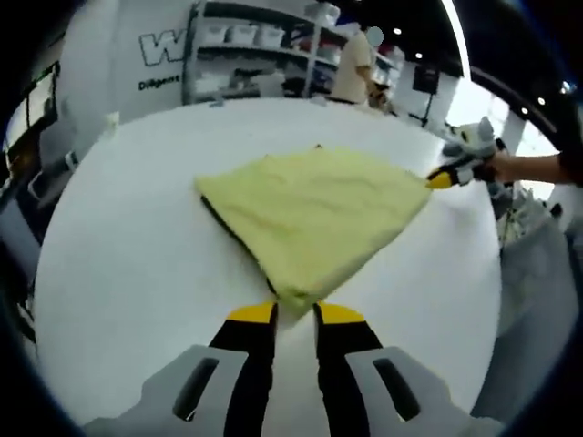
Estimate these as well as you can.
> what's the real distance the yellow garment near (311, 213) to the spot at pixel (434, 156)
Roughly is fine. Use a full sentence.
The direct distance between the yellow garment near (311, 213) and the spot at pixel (434, 156) works out to 77 centimetres.
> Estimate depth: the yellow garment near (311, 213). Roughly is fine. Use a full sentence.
From the viewpoint of this photo, the yellow garment near (311, 213) is 22 centimetres away.
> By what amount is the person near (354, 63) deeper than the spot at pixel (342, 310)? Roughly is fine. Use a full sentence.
The distance from the camera to the person near (354, 63) exceeds that to the spot at pixel (342, 310) by 103 centimetres.
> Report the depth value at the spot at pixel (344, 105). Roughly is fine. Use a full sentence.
Along the camera's viewing axis, the spot at pixel (344, 105) is 123 centimetres out.
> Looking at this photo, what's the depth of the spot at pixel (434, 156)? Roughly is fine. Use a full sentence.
The camera depth at the spot at pixel (434, 156) is 65 centimetres.
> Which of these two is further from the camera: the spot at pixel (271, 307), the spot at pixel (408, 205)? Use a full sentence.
In terms of distance to the camera, between the spot at pixel (271, 307) and the spot at pixel (408, 205) the larger belongs to the spot at pixel (408, 205).
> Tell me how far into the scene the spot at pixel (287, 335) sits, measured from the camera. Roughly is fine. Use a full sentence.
The estimated depth of the spot at pixel (287, 335) from the camera is 12 centimetres.
